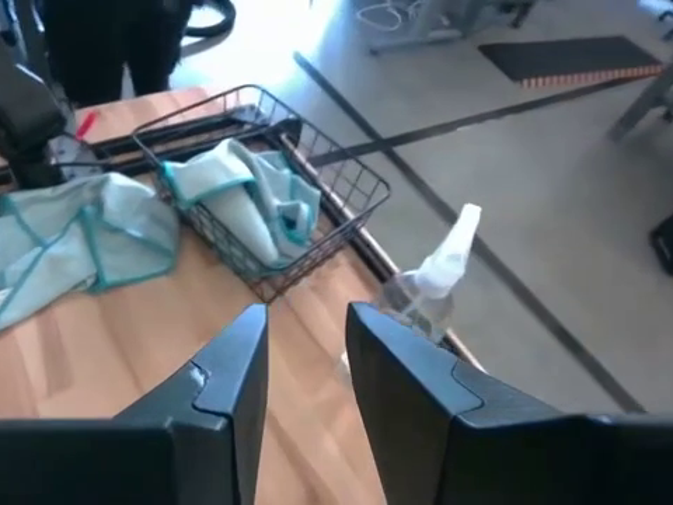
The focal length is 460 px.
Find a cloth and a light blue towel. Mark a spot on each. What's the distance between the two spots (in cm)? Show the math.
Cloth: at (79, 236), depth ≈ 60.1 cm
Light blue towel: at (257, 197), depth ≈ 58.4 cm
Difference in the image plane ≈ 24.1 cm
Depth difference = 60.1 - 58.4 = 1.7 cm
Distance = √(difference in the image plane² + depth difference²) = √(24.1² + 1.7²) = 24.2 cm
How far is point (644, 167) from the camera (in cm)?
242.8
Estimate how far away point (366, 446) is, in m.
0.507
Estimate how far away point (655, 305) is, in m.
1.843
